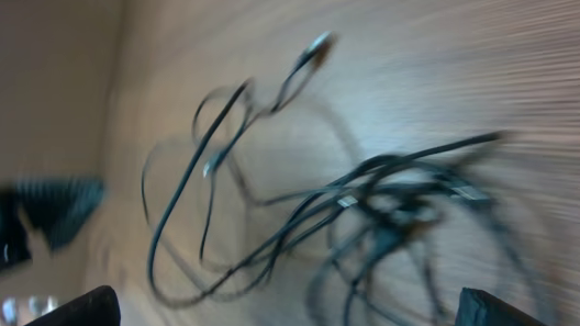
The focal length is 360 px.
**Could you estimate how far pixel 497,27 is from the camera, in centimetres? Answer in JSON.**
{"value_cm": 19.1}

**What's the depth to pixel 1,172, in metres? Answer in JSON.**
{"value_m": 0.757}

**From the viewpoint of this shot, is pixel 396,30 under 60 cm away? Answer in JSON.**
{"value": true}

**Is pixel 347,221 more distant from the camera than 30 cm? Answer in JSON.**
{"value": false}

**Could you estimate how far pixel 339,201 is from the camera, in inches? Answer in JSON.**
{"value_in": 10.2}

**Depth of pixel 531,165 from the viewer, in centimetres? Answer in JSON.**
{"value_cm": 17.0}

